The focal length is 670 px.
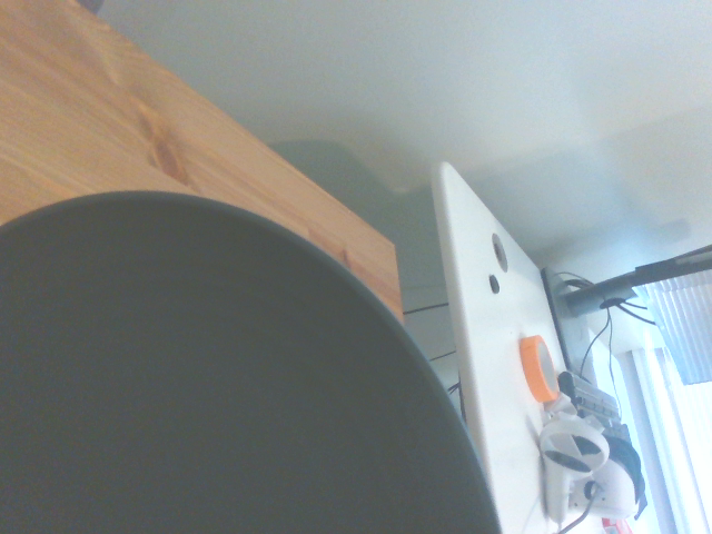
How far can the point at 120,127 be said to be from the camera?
1.355 feet

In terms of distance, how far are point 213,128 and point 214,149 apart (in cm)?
1.8

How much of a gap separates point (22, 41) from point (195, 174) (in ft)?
0.442

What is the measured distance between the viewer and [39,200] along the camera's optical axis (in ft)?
1.133

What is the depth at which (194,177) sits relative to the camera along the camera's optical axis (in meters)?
0.464

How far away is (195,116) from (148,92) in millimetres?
45

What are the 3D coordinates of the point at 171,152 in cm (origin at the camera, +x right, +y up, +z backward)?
(-12.0, 8.1, -45.0)

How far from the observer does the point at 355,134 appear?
105.0 cm

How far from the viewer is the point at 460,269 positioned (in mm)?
906

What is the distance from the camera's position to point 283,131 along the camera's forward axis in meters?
1.024

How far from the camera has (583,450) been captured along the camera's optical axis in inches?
39.14

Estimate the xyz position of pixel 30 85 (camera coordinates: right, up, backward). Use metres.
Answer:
(-0.171, 0.101, -0.361)

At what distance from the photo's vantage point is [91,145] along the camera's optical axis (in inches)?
15.25

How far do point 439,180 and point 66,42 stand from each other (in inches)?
25.40

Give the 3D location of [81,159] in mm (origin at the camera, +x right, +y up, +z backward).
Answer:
(-151, 64, -379)

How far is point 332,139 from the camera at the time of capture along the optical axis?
3.467ft

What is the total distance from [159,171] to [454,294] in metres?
0.527

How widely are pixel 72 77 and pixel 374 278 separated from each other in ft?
1.192
